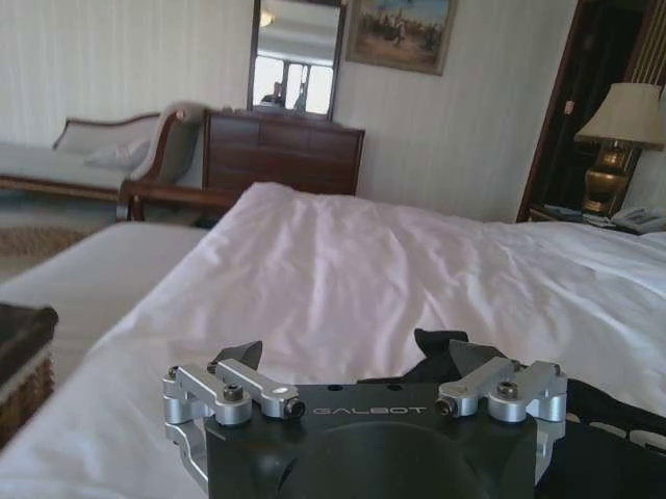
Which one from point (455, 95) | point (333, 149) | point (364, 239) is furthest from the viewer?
point (455, 95)

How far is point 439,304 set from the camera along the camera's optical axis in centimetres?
72.8

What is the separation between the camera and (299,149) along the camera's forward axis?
116.24 inches

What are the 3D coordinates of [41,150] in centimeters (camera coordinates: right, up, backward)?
(-208.9, 74.1, -289.1)

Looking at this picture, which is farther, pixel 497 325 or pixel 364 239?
pixel 364 239

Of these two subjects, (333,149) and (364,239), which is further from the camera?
(333,149)

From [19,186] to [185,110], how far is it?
1202mm

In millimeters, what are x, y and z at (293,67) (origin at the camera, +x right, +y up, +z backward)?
(-319, 1459, -3182)

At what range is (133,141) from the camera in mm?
2736

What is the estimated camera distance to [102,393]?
366mm

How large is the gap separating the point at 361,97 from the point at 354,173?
728 mm

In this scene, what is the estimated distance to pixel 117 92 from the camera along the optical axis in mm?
3185

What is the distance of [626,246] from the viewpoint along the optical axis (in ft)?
4.099

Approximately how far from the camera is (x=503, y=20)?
3.186m

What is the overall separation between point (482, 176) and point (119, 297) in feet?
10.652

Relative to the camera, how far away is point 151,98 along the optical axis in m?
3.214

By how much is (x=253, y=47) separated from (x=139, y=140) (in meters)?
1.124

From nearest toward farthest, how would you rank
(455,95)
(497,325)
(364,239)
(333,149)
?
(497,325) < (364,239) < (333,149) < (455,95)

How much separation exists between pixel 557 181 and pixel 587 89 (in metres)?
0.726

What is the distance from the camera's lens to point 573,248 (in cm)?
130.1

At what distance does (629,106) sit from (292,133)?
2.000 meters

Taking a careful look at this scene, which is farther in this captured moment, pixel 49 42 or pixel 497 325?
pixel 49 42

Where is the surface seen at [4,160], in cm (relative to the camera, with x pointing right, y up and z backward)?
(-211.0, 59.9, -259.9)
